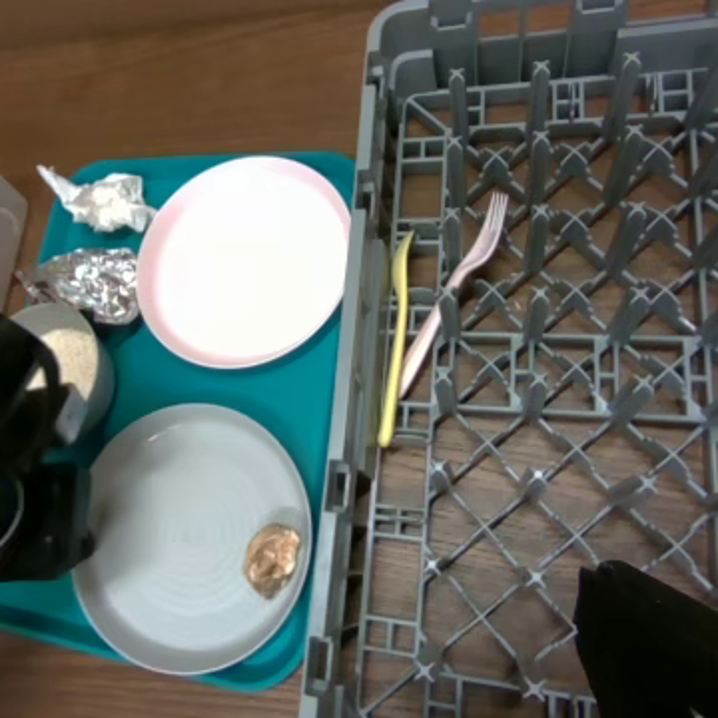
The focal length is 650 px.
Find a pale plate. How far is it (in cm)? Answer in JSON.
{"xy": [196, 479], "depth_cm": 49.2}
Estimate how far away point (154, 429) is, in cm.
51.0
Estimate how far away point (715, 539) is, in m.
0.374
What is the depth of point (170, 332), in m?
0.529
